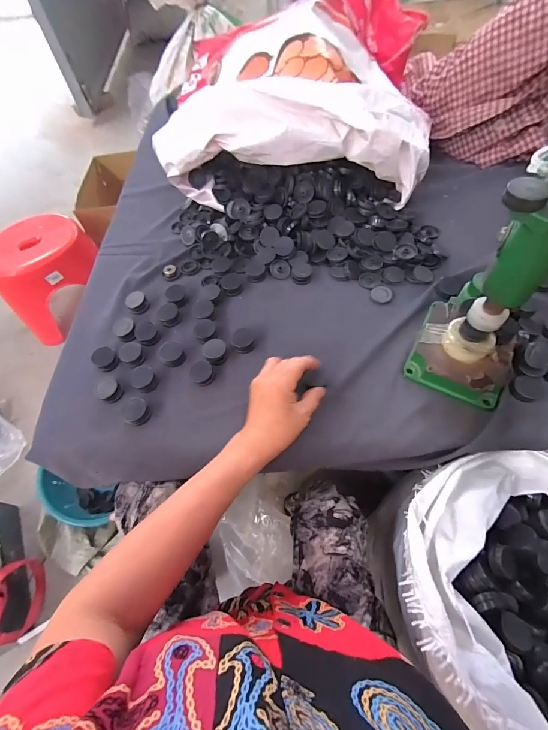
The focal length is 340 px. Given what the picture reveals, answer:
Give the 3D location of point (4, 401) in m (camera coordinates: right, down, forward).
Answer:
(-0.823, 0.111, 1.041)

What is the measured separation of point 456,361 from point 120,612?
1.489 feet

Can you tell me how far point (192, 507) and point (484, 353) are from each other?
1.278 feet

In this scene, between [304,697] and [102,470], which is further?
[102,470]

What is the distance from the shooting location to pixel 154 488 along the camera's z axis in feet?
1.513

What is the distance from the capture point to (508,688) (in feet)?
1.002

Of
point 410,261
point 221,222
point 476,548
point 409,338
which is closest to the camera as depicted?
point 476,548

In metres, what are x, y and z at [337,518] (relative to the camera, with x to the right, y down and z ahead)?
(0.082, 0.199, 0.443)

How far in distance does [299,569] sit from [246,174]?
64.7cm

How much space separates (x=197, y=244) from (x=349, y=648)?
595 millimetres

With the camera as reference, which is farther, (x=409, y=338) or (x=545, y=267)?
(x=409, y=338)

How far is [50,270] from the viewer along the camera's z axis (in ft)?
3.417

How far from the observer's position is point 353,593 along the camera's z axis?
40.8 cm

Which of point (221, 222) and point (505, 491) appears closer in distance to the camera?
point (505, 491)

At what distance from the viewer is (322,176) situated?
59.2cm

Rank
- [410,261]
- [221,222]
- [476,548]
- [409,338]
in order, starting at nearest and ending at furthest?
1. [476,548]
2. [409,338]
3. [410,261]
4. [221,222]

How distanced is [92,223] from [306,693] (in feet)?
4.642

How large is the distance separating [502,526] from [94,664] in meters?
0.421

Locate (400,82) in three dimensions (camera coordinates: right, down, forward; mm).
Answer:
(298, -665, 801)

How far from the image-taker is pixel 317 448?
450 mm

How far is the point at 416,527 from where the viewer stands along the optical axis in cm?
37.5

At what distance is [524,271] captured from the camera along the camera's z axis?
329mm

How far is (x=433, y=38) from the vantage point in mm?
1399
